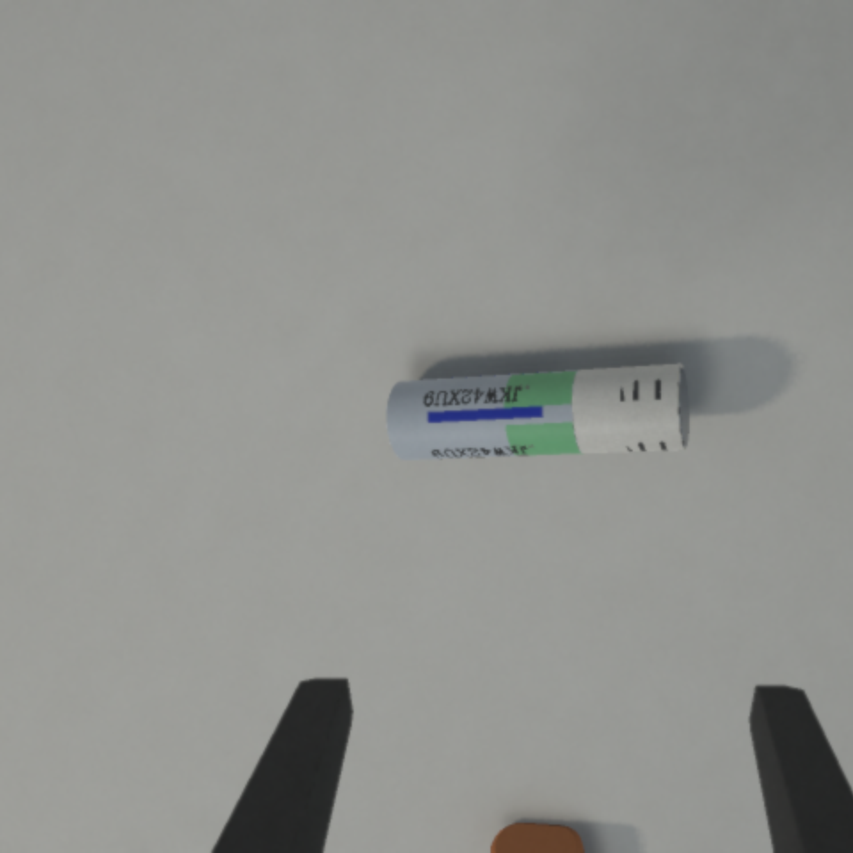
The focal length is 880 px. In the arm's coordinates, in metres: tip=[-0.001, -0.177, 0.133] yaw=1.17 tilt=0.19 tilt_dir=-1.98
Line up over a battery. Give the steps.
Battery: at (541, 413)
Going straight down, the gripper lands at: (617, 439)
Gap right in the picture ≈ -0.016 m
Gap up in the picture ≈ 0.004 m
Picture right, in the arm's axes = (cos(yaw), sin(yaw)) = (cos(1.17), sin(1.17)) = (0.390, 0.921)
Picture up, in the arm's axes = (-sin(yaw), cos(yaw)) = (-0.921, 0.390)
Move = gap right · picture right + gap up · picture up = -0.016 · (0.390, 0.921) + 0.004 · (-0.921, 0.390) = (-0.010, -0.013) m
Goal = tip + move = (-0.001, -0.177) + (-0.010, -0.013) = (-0.011, -0.190) m
Length of the move = √((-0.010)² + (-0.013)²) = 0.016 m
Lined up before the move (within 0.02 m)? 0.016 < 0.02, so yes
